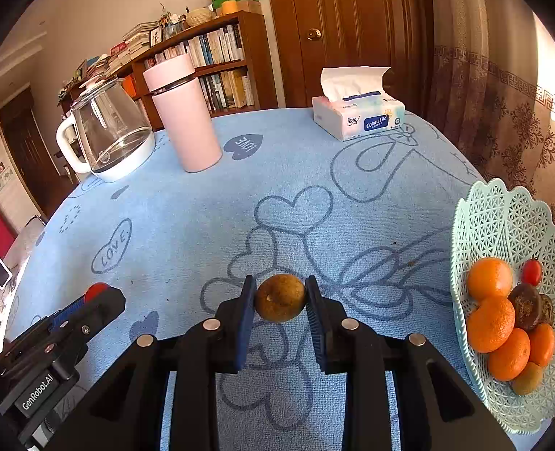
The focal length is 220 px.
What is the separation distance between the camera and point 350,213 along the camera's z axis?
0.199m

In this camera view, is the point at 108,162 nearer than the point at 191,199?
No

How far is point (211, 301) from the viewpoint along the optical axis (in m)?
0.162

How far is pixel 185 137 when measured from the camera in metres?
0.255

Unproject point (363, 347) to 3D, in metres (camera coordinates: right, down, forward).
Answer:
(0.029, 0.042, 0.064)

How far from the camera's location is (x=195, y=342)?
0.067 metres

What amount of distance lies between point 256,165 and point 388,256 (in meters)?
0.189

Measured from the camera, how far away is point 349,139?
0.949 ft

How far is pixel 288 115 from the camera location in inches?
14.71

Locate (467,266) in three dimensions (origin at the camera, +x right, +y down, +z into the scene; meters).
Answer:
(0.146, 0.031, 0.122)

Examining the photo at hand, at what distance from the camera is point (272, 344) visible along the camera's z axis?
0.439ft

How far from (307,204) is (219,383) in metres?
0.173

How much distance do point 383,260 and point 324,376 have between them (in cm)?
10.0

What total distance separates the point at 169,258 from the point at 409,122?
41.6 centimetres

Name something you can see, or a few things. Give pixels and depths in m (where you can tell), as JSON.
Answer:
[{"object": "brown fruit", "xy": [280, 298], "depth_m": 0.110}, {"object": "oranges", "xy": [490, 324]}, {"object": "basket", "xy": [498, 222]}]

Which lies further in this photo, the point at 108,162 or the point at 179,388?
the point at 108,162

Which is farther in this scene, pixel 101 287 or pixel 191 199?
pixel 191 199

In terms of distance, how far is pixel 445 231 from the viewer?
167mm
